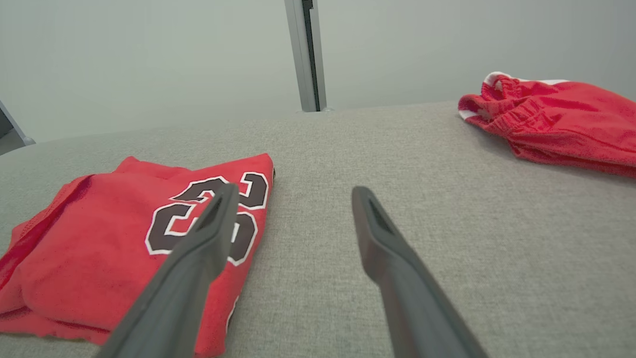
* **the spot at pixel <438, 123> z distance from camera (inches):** 14
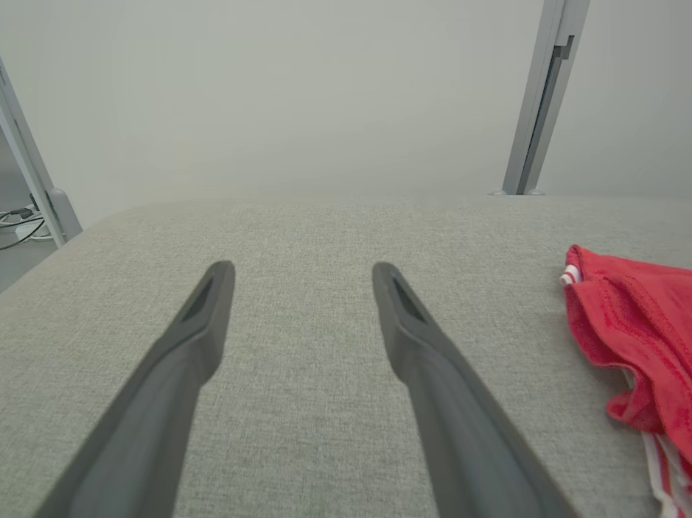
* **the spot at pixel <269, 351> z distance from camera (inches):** 9
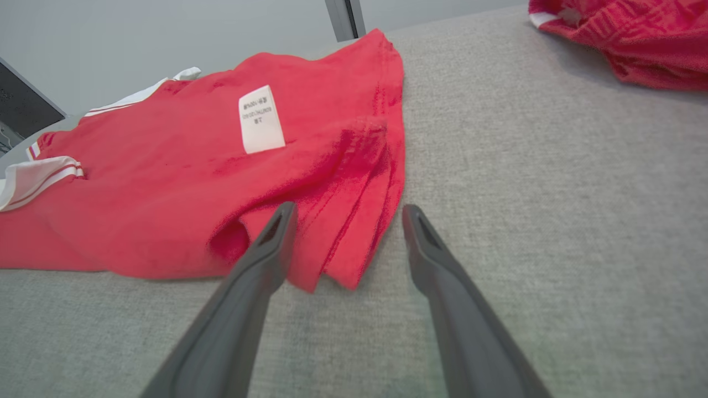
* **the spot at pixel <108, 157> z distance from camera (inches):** 9
